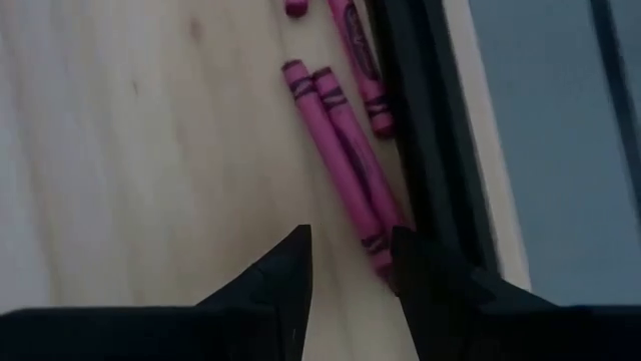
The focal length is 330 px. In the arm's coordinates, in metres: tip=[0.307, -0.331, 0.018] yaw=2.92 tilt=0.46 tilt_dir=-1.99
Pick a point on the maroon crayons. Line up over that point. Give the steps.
Maroon crayons: pixel (348, 147)
Where the gripper would land: (346, 234)
Offset right in the picture ~ -0.001 m
Offset up in the picture ~ 0.032 m
Picture right, in the arm's axes = (cos(yaw), sin(yaw)) = (cos(2.92), sin(2.92)) = (-0.976, 0.220)
Picture up, in the arm's axes = (-sin(yaw), cos(yaw)) = (-0.220, -0.976)
Move = offset right * picture right + offset up * picture up = -0.001 * (-0.976, 0.220) + 0.032 * (-0.220, -0.976) = (-0.006, -0.031) m
New position = tip + move = (0.307, -0.331) + (-0.006, -0.031) = (0.301, -0.362) m
Length of the move = sqrt((-0.006)**2 + (-0.031)**2) = 0.032 m
Lined up already (within 0.02 m)? 0.032 >= 0.02, so no
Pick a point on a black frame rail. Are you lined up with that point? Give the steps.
Black frame rail: pixel (426, 150)
Where the gripper would land: (346, 234)
Offset right in the picture ~ 0.025 m
Offset up in the picture ~ 0.029 m
Picture right, in the arm's axes = (cos(yaw), sin(yaw)) = (cos(2.92), sin(2.92)) = (-0.976, 0.220)
Picture up, in the arm's axes = (-sin(yaw), cos(yaw)) = (-0.220, -0.976)
Move = offset right * picture right + offset up * picture up = 0.025 * (-0.976, 0.220) + 0.029 * (-0.220, -0.976) = (-0.031, -0.023) m
New position = tip + move = (0.307, -0.331) + (-0.031, -0.023) = (0.276, -0.354) m
Length of the move = sqrt((-0.031)**2 + (-0.023)**2) = 0.039 m
Lined up (within 0.02 m)? 0.039 >= 0.02, so no
